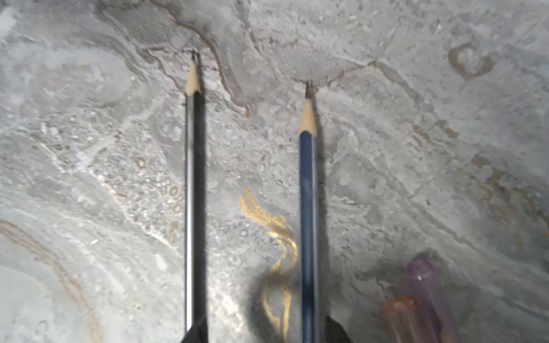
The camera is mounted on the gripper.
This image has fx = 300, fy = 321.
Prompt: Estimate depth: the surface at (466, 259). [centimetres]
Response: The surface at (466, 259) sits about 10.2 centimetres away.

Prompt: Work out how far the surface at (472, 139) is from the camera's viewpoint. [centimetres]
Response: About 10.6 centimetres.

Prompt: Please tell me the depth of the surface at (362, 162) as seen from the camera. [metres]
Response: About 0.114 metres from the camera.

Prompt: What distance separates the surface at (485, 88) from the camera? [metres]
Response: Approximately 0.107 metres.

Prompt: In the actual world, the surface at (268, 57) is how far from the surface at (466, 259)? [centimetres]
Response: About 10.1 centimetres apart.

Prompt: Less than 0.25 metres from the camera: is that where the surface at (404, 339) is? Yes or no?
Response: Yes.

